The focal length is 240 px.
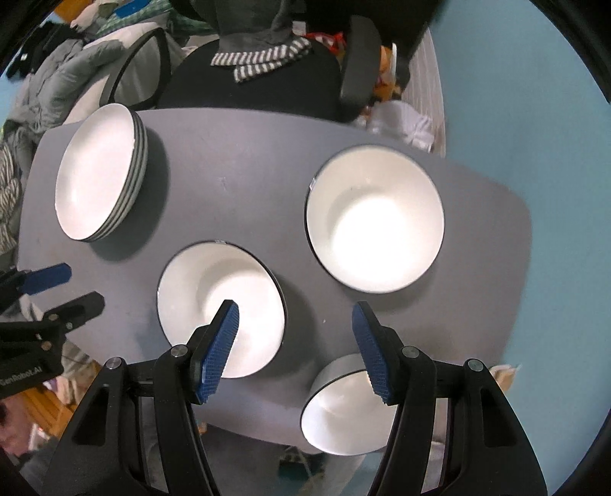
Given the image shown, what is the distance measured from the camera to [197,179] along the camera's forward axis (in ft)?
0.71

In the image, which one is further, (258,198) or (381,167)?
(258,198)

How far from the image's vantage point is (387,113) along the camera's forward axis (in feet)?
1.69

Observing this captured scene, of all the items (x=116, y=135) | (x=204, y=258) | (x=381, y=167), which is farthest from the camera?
(x=116, y=135)

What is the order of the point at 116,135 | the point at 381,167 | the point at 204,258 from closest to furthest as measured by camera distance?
the point at 381,167 < the point at 204,258 < the point at 116,135

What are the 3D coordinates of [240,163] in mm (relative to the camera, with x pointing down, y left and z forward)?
(-82, 54, 214)

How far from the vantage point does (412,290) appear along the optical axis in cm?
20.3

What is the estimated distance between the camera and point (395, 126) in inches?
19.91

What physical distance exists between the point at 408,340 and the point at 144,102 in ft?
2.32

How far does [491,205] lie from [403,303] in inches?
6.19

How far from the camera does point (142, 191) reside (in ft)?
0.73

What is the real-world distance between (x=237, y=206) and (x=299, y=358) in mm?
158

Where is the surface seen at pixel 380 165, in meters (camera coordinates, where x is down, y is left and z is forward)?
(-0.063, -0.064, 0.164)

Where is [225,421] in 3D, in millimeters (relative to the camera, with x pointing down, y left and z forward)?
(209, 85, 217)

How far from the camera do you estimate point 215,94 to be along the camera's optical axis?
43.2cm

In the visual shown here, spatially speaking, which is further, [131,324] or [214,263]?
[131,324]

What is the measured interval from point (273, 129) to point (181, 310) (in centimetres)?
19.4

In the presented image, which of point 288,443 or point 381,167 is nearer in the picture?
point 381,167

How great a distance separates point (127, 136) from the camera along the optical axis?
0.671ft

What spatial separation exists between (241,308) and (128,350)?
18.1 centimetres

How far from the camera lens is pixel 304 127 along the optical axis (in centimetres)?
21.1

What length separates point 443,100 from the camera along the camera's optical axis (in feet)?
1.45

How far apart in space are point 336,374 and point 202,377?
0.13 m
